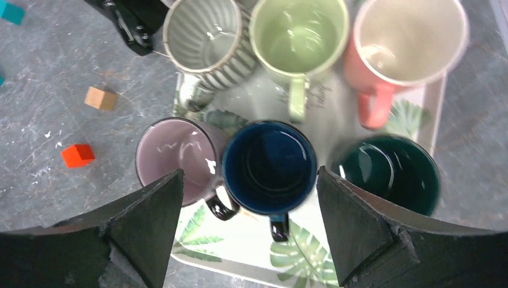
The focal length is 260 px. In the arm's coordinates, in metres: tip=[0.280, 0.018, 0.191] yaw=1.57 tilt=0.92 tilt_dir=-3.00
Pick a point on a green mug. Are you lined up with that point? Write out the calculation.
Green mug: at (381, 162)
Where the gripper would land if lowered vertically: (276, 161)
Error right in the image ≈ 0.116 m
Error up in the image ≈ 0.001 m
Image right, in the arm's axes = (cos(yaw), sin(yaw)) = (cos(1.57), sin(1.57)) = (0.001, 1.000)
Image up, in the arm's axes = (-sin(yaw), cos(yaw)) = (-1.000, 0.001)
Move = error right × image right + error up × image up = 0.116 × (0.001, 1.000) + 0.001 × (-1.000, 0.001) = (-0.001, 0.116) m
New position = tip + move = (0.280, 0.018) + (-0.001, 0.116) = (0.279, 0.134) m
Distance to move = √((-0.001)² + 0.116²) = 0.116 m
Lined up (within 0.02 m)? 0.116 ≥ 0.02, so no
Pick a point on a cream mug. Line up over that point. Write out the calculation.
Cream mug: at (205, 34)
Where the gripper would land if lowered vertically: (276, 161)
Error right in the image ≈ -0.086 m
Error up in the image ≈ 0.156 m
Image right, in the arm's axes = (cos(yaw), sin(yaw)) = (cos(1.57), sin(1.57)) = (0.001, 1.000)
Image up, in the arm's axes = (-sin(yaw), cos(yaw)) = (-1.000, 0.001)
Move = error right × image right + error up × image up = -0.086 × (0.001, 1.000) + 0.156 × (-1.000, 0.001) = (-0.156, -0.086) m
New position = tip + move = (0.280, 0.018) + (-0.156, -0.086) = (0.124, -0.068) m
Distance to move = √((-0.156)² + (-0.086)²) = 0.178 m
Lined up before moving (within 0.02 m)? 0.178 ≥ 0.02, so no
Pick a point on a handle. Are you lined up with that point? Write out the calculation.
Handle: at (372, 116)
Where the gripper would land if lowered vertically: (276, 161)
Error right in the image ≈ 0.089 m
Error up in the image ≈ 0.042 m
Image right, in the arm's axes = (cos(yaw), sin(yaw)) = (cos(1.57), sin(1.57)) = (0.001, 1.000)
Image up, in the arm's axes = (-sin(yaw), cos(yaw)) = (-1.000, 0.001)
Move = error right × image right + error up × image up = 0.089 × (0.001, 1.000) + 0.042 × (-1.000, 0.001) = (-0.042, 0.089) m
New position = tip + move = (0.280, 0.018) + (-0.042, 0.089) = (0.238, 0.107) m
Distance to move = √((-0.042)² + 0.089²) = 0.098 m
Lined up (within 0.02 m)? 0.098 ≥ 0.02, so no
